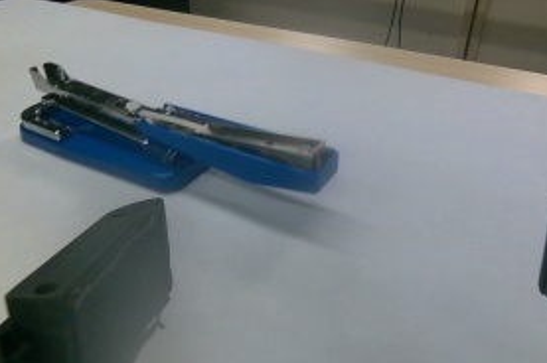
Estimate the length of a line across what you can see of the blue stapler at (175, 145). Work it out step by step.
True size ≈ 4.7 cm
Edges: (163, 190), (186, 108)
Apparent size = √((186 − 163)² + (190 − 108)²) = 85 px
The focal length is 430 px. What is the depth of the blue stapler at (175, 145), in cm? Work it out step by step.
Depth = focal length × true size ÷ apparent size = 430 × 4.7 ÷ 85 = 23.8 cm
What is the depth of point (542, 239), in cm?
20.6
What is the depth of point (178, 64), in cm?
37.6
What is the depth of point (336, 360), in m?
0.16
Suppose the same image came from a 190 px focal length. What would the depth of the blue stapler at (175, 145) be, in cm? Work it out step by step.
Depth = focal length × true size ÷ apparent size = 190 × 4.7 ÷ 85 = 10.5 cm
